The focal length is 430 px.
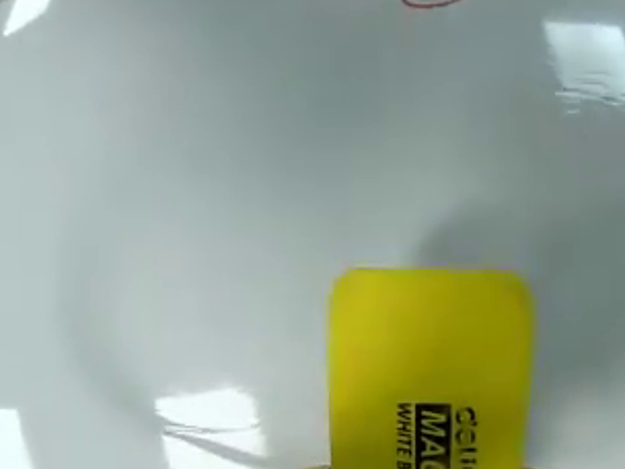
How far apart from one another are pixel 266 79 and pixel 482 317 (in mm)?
161

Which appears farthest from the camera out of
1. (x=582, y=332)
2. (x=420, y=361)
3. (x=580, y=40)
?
(x=580, y=40)

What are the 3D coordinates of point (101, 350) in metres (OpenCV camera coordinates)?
(-0.107, 0.052, 0.192)

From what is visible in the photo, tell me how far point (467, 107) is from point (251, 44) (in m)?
0.113

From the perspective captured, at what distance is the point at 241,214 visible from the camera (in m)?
0.191

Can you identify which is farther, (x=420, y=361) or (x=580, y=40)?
(x=580, y=40)

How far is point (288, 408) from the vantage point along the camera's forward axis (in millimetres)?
171

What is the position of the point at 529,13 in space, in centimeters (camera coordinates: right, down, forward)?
(10.6, -12.3, 18.9)

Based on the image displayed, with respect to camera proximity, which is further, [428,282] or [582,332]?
[582,332]

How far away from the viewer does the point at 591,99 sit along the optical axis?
0.573ft

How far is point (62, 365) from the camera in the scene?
0.195m

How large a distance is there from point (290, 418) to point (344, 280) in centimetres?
10.1

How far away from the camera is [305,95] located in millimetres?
198

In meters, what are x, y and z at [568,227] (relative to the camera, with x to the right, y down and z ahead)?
(0.110, -0.005, 0.165)

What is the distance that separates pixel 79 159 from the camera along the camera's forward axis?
0.708 feet

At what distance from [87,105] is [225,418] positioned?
0.186 m

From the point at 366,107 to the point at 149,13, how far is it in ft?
0.513

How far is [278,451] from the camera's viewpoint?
169 mm

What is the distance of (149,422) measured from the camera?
18.1 centimetres

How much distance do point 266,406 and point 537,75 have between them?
7.80 inches

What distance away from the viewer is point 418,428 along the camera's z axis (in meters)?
0.084

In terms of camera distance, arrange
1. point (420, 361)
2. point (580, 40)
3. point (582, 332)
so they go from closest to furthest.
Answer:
1. point (420, 361)
2. point (582, 332)
3. point (580, 40)
